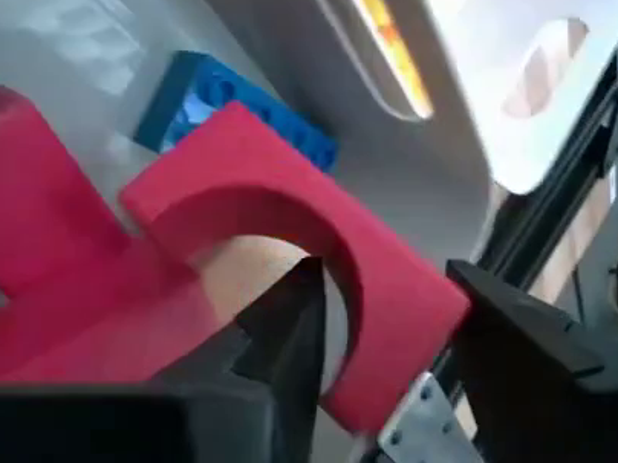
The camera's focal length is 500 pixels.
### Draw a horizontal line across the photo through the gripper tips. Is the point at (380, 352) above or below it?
below

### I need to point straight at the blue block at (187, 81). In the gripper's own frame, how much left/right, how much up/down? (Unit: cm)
left: 5 cm, up: 4 cm

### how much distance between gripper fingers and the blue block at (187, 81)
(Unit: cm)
8 cm

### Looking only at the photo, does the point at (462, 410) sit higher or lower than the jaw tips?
lower

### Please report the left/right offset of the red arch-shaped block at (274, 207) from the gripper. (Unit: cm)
left: 2 cm

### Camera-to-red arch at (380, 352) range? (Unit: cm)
8 cm

